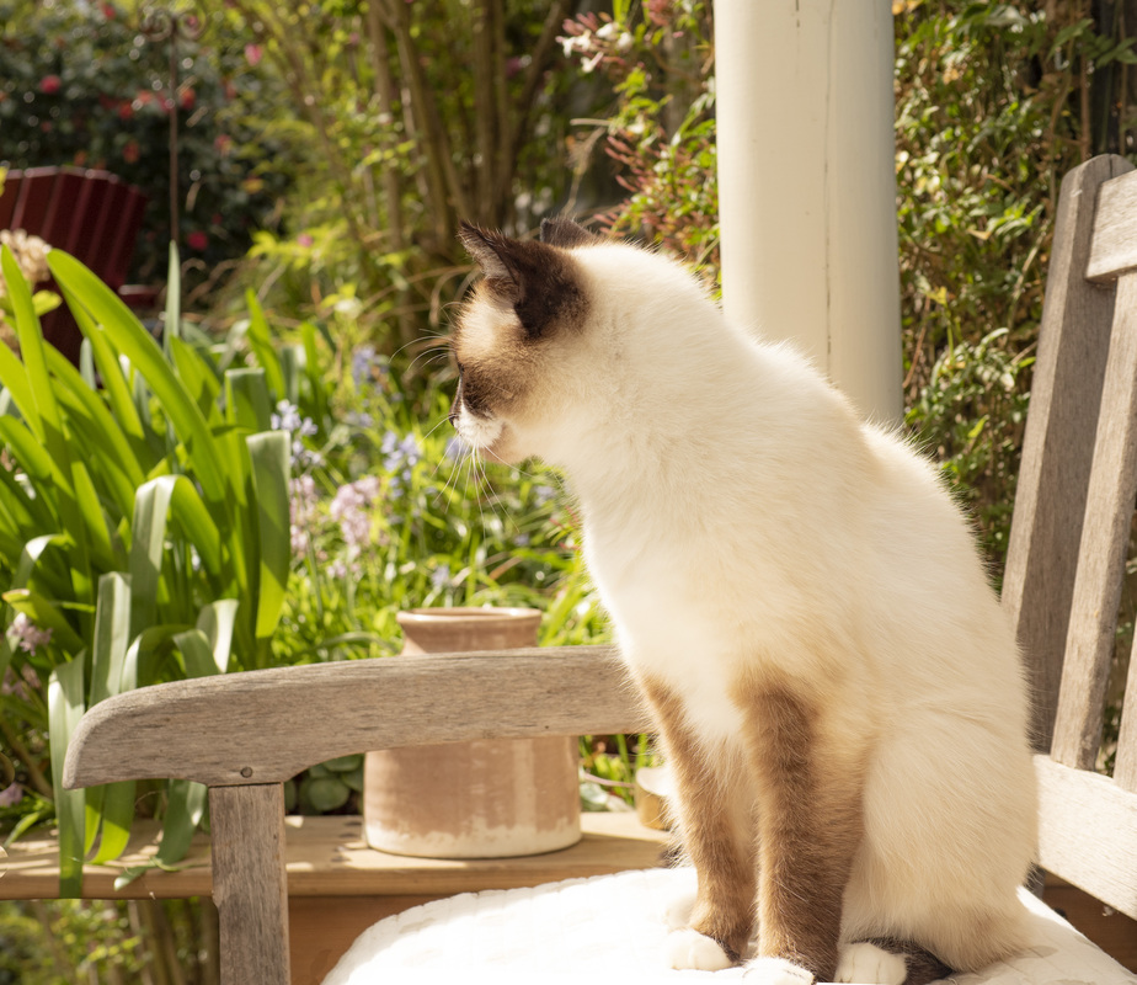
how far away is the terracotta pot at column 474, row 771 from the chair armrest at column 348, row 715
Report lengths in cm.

approx. 30.2 cm

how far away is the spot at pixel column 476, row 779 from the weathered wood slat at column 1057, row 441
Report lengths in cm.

approx. 56.3 cm

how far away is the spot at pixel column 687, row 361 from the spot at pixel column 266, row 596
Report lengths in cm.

approx. 62.2 cm

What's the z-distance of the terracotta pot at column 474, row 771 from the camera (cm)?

approx. 141.9 cm

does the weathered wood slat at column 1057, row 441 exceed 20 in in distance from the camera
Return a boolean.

true

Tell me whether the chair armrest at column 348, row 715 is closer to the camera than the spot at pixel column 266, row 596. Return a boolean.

true

